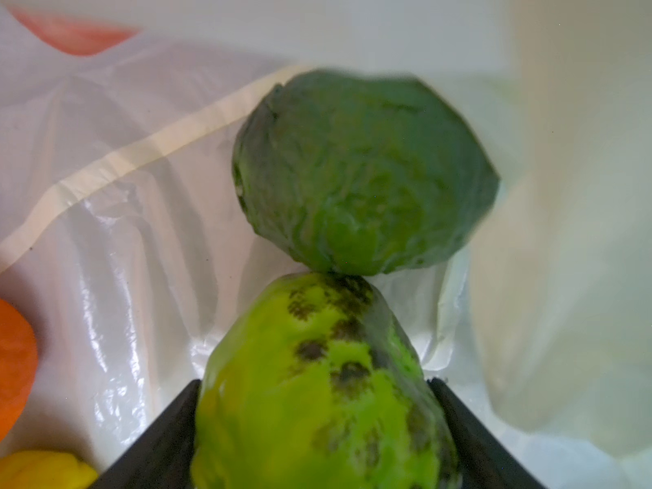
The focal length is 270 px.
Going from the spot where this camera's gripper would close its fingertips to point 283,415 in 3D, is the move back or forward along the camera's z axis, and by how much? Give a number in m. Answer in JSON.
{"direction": "back", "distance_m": 0.038}

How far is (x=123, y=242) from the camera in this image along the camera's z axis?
0.364 feet

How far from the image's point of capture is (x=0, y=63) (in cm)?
9.5

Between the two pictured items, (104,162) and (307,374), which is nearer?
(307,374)

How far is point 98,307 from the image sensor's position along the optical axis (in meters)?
0.116

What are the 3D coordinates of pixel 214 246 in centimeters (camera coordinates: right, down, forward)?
(-4.7, 0.1, 11.5)

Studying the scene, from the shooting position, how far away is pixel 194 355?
12.4 centimetres

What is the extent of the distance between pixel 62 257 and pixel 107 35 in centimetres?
8.3

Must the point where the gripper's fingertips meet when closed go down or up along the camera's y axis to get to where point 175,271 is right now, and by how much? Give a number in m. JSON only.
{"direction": "up", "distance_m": 0.037}

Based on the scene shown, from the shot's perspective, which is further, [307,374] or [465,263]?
[465,263]

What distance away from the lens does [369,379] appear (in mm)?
62

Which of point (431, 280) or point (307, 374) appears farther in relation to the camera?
point (431, 280)

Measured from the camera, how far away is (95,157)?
0.103m

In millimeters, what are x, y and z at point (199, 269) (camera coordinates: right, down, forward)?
(-54, 10, 116)

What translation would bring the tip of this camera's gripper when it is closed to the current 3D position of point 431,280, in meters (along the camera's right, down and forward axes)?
(0.051, -0.033, 0.029)

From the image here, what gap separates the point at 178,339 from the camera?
0.122 m

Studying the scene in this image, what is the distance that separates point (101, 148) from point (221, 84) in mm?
53

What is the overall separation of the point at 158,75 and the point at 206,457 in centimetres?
11.7

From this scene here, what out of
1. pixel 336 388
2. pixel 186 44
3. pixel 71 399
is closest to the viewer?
pixel 336 388

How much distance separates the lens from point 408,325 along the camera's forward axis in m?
0.128

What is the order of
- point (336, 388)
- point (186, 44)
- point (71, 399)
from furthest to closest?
1. point (71, 399)
2. point (186, 44)
3. point (336, 388)

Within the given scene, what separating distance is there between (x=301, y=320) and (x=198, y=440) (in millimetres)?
38

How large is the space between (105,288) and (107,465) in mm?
85

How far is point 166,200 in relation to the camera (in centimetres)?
10.9

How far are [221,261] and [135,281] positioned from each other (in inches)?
1.47

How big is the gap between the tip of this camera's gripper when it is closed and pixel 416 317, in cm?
5.8

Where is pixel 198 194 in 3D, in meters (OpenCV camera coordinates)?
(-0.052, -0.019, 0.110)
